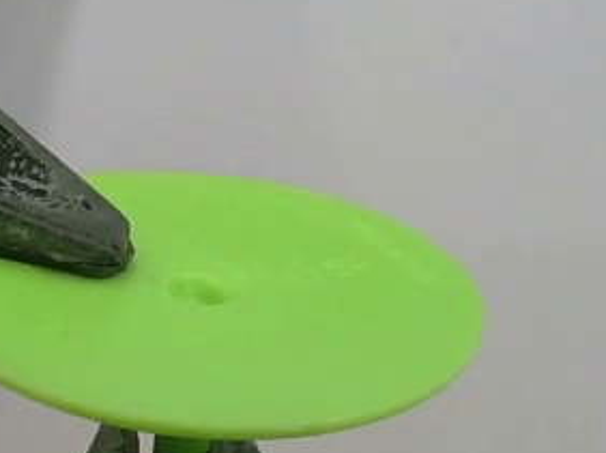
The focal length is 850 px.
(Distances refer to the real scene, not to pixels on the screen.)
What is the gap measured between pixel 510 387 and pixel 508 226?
9.0 cm

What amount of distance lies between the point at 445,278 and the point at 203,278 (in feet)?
0.11

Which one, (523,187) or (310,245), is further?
(523,187)

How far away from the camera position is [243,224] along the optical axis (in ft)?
0.43

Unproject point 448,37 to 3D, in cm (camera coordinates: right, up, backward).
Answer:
(8.5, 11.2, -53.2)

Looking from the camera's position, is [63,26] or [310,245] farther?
[63,26]

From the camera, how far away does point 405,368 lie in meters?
0.10

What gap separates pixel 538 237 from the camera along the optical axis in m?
0.48

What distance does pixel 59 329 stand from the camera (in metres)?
0.09

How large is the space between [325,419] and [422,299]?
3.2 centimetres

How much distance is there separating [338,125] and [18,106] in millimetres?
297

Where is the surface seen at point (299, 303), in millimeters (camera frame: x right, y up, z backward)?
(-1, -10, -108)

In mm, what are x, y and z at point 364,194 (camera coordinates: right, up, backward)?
(37, 19, -534)

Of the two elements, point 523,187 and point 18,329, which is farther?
point 523,187

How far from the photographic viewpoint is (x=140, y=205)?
0.13 metres

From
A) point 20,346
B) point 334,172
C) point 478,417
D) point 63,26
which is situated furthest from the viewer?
point 63,26

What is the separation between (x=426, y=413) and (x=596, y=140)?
17.5cm

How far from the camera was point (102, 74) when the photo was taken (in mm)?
660

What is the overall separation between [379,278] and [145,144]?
0.53 metres

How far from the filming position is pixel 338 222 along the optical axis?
0.14 meters

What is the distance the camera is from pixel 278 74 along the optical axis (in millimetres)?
583

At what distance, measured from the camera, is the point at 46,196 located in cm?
10.9

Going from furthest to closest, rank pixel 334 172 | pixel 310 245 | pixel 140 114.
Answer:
pixel 140 114
pixel 334 172
pixel 310 245
